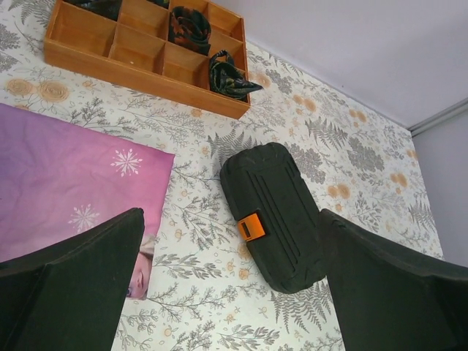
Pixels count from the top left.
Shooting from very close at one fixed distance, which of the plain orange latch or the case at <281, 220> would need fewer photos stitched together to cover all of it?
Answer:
The plain orange latch.
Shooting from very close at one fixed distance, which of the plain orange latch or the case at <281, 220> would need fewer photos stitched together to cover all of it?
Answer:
The plain orange latch.
